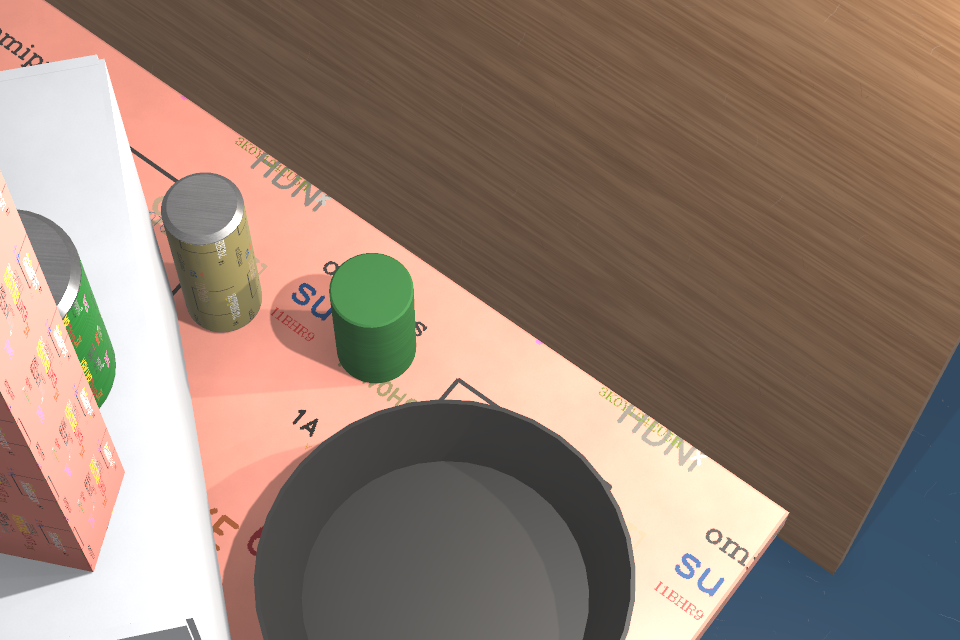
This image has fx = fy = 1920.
the cylinder near column 373, row 317 depth value = 1.24 meters.
estimated depth of pixel column 191, row 256 = 1.23 meters.
the can near column 212, row 251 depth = 1.22 meters.
depth to pixel column 165, row 397 = 1.04 meters.
sensor-to-pixel column 29, row 276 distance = 0.76 meters.
